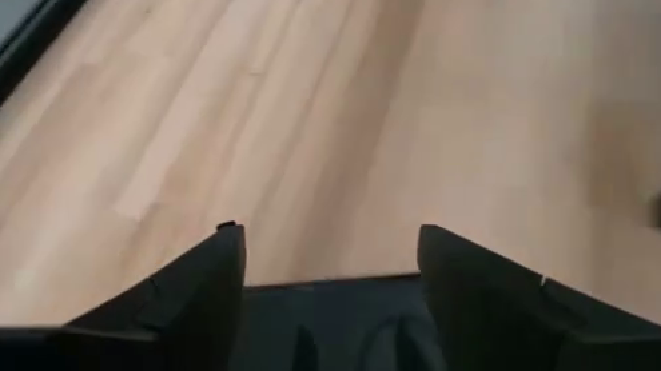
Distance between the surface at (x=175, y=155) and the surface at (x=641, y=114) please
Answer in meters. 0.274 m
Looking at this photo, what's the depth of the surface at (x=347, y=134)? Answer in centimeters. 26.5 cm
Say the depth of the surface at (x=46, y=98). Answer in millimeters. 307 mm
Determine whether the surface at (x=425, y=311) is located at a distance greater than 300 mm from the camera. no
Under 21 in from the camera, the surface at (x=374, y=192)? yes
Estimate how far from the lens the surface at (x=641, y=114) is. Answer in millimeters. 253 mm
